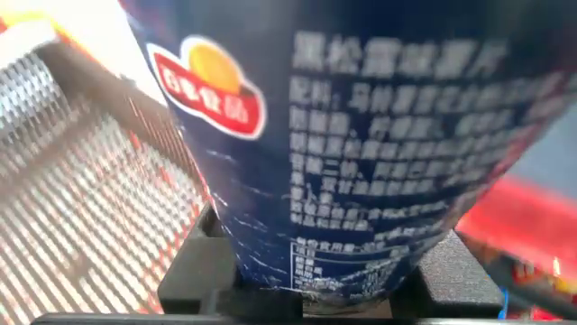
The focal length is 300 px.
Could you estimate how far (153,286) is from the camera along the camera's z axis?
0.979 feet

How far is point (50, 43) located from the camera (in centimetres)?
39.7

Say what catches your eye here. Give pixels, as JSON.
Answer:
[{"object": "held can", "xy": [361, 153]}, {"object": "basket mesh", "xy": [80, 208]}]
